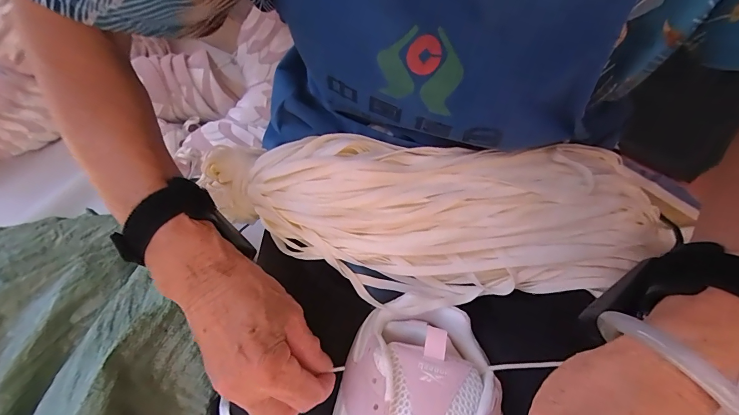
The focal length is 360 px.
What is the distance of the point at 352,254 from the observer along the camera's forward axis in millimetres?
313

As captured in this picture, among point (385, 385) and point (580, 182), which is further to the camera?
point (580, 182)

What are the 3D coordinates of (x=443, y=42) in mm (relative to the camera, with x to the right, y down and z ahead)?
(50, -112, 244)

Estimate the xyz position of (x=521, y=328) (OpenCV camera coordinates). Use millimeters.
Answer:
(126, 101, 300)

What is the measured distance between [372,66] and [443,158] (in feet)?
0.34

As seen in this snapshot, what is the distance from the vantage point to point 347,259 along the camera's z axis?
314 millimetres

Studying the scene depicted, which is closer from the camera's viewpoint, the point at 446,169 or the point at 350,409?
the point at 350,409

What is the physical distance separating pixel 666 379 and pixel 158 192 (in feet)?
0.95

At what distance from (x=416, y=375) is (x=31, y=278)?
0.50 metres

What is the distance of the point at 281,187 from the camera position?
0.998ft

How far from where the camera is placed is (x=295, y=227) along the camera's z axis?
31.6 cm

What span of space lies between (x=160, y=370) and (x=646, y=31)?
1.781 ft

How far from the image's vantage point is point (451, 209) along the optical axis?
0.995 ft

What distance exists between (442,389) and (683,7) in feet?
0.92

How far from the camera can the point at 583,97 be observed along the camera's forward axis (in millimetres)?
255

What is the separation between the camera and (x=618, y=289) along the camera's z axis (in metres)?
0.24

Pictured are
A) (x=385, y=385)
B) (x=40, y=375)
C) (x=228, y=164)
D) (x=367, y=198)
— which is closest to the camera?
(x=385, y=385)

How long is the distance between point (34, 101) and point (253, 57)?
56.6 centimetres

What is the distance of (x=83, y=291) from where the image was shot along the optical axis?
0.46 metres

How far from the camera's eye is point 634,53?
242 mm

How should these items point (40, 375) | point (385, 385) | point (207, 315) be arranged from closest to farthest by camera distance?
point (207, 315) → point (385, 385) → point (40, 375)

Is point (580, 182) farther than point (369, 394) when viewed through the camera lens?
Yes

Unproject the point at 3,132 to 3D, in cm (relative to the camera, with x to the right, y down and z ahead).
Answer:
(-88.1, -18.0, 86.8)
